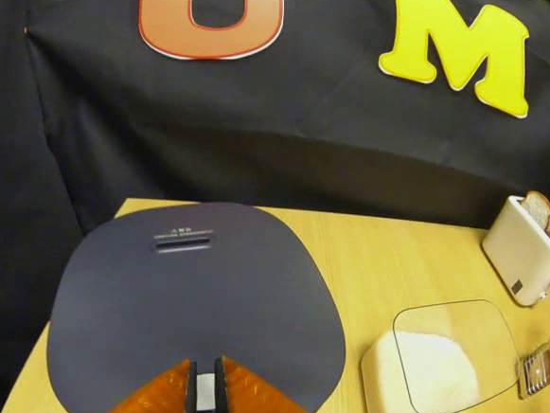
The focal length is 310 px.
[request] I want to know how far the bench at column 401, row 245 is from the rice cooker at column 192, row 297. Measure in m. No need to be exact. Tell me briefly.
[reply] 0.49 meters
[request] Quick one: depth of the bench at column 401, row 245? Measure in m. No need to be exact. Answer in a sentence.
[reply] It's 0.57 meters away.
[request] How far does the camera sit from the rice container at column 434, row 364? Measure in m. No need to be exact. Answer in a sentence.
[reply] The rice container at column 434, row 364 sits about 0.30 meters away.
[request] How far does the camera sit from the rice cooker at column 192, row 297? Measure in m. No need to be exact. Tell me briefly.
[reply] 0.21 meters.
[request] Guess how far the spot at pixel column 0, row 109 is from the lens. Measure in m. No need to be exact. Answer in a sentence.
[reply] That's 0.41 meters.
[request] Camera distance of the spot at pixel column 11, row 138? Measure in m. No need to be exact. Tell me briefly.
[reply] 0.46 meters or so.
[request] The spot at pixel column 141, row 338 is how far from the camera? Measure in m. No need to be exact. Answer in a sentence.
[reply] I'd estimate 0.17 meters.
